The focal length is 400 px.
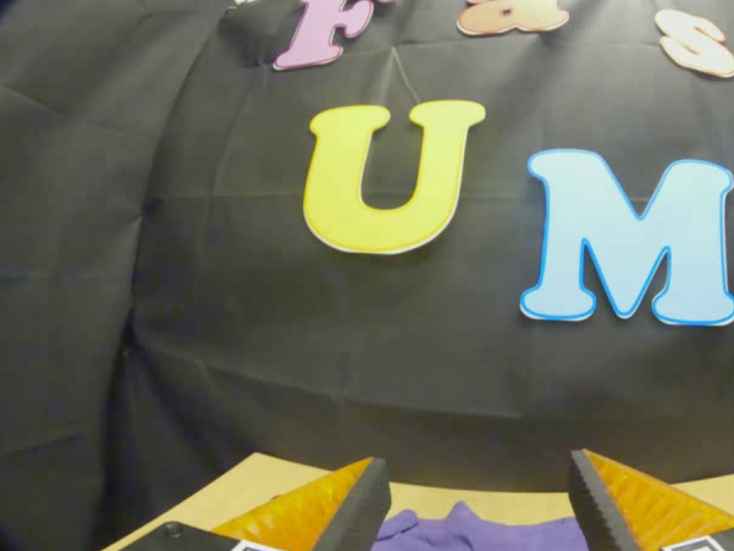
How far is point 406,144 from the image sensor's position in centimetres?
74.2

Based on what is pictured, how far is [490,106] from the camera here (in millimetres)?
672

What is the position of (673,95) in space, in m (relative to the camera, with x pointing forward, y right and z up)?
(0.510, 0.564, 0.420)

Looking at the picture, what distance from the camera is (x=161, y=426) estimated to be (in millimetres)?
878

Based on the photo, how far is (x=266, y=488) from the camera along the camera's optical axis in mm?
596

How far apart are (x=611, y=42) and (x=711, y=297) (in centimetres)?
64.3

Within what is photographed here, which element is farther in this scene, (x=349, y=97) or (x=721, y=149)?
(x=349, y=97)

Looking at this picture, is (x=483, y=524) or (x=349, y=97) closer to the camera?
(x=483, y=524)

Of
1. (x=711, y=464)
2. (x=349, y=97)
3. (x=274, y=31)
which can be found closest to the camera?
(x=711, y=464)

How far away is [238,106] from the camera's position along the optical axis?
3.062 ft

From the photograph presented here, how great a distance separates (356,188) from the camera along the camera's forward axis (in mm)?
757

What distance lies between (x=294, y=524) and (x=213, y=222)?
0.89m

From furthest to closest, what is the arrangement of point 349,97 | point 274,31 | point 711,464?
point 274,31 → point 349,97 → point 711,464

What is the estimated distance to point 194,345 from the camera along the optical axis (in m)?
0.84

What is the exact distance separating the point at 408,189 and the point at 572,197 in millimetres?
304

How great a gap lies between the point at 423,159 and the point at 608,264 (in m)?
0.41

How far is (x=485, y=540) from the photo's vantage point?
434 millimetres

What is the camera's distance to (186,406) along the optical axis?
84.1 cm

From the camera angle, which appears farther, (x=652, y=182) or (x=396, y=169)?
(x=396, y=169)

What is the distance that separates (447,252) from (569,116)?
376mm

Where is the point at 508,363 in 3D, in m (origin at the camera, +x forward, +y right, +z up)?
(0.589, 0.225, -0.165)

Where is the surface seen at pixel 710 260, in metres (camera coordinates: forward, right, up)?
(0.467, 0.566, 0.032)

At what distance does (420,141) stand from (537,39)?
0.38 meters
